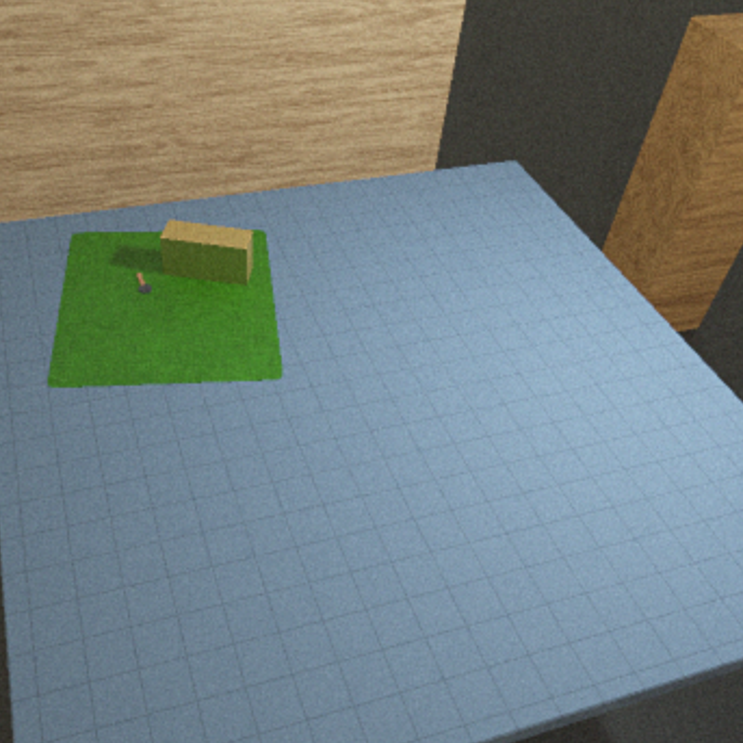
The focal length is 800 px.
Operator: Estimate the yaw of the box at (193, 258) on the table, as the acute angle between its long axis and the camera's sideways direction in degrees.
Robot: 5
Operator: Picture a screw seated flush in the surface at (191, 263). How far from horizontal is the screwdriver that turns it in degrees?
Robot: 0
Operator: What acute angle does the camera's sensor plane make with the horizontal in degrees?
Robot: 47
